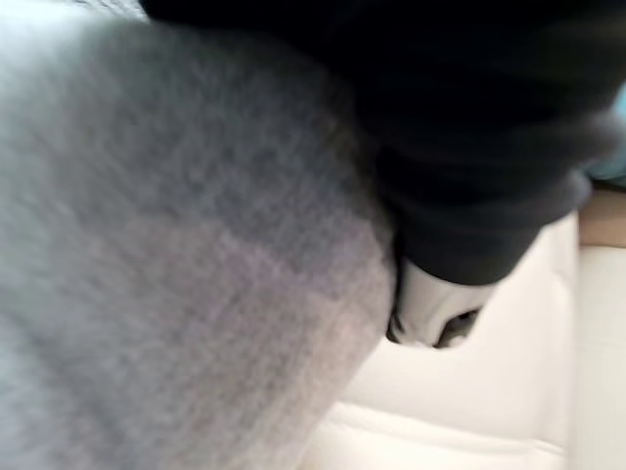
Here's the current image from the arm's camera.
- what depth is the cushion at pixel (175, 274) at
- ~0.050 m
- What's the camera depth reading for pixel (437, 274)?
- ~0.068 m
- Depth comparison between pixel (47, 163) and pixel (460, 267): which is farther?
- pixel (460, 267)
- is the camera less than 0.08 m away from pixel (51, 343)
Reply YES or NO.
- YES
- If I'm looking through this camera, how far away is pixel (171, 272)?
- ~0.050 m
